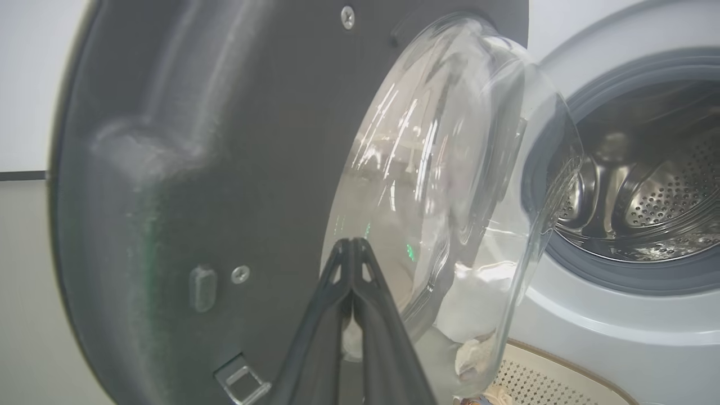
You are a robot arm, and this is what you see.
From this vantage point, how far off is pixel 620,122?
14.3 inches

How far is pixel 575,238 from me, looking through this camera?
17.4 inches

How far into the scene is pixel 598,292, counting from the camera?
17.1 inches

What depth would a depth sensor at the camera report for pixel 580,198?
17.0 inches

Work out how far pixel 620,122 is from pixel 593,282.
9.8 inches

